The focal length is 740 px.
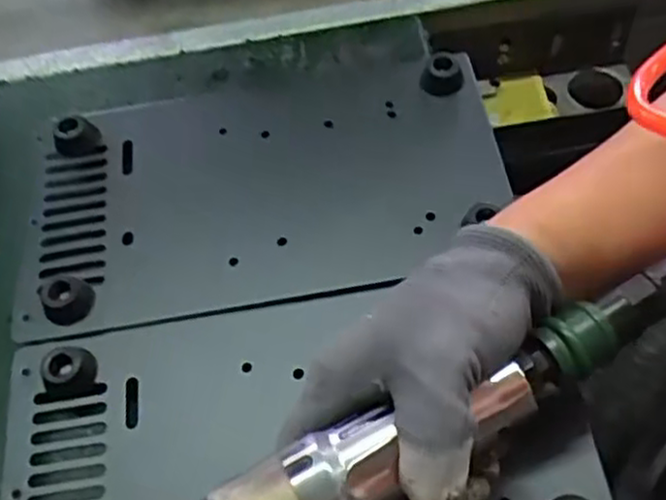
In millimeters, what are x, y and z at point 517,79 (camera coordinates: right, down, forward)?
(138, -127, 550)

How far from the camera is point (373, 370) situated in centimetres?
27.2

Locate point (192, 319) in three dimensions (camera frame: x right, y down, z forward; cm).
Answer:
(-7.1, 3.5, 37.4)

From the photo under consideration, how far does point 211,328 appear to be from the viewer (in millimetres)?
371

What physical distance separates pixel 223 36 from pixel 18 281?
0.212 meters

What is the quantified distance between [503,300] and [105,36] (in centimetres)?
36.4

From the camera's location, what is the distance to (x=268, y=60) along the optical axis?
48.2 centimetres

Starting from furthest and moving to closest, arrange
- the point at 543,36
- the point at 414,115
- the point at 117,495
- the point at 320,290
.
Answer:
the point at 543,36 > the point at 414,115 > the point at 320,290 > the point at 117,495

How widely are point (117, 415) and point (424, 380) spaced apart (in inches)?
6.82

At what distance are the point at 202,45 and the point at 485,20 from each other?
0.195 m

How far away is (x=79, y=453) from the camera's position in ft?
1.134

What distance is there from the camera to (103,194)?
0.426 meters

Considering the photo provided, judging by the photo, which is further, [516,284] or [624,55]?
[624,55]

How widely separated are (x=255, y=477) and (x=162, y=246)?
167 mm

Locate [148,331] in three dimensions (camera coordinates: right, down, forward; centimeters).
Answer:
(-9.2, 4.1, 37.3)

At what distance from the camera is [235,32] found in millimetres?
504

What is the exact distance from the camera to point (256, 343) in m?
0.363

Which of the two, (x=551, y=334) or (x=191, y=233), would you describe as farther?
(x=191, y=233)

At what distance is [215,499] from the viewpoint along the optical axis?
0.874ft

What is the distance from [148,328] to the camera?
1.226 ft

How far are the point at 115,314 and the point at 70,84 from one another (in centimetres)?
18.9

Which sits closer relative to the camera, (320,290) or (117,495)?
(117,495)

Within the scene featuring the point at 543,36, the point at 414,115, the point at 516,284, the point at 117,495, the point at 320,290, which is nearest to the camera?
the point at 516,284
